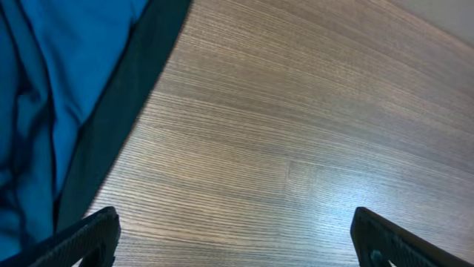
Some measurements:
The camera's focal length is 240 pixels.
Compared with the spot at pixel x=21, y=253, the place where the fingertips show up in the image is higher.
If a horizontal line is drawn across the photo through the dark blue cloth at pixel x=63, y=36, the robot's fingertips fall below it.
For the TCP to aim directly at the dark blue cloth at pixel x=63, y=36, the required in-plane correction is 0.147 metres to the left and 0.058 metres up.
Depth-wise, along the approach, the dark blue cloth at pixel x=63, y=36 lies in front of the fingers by 0.146 metres.
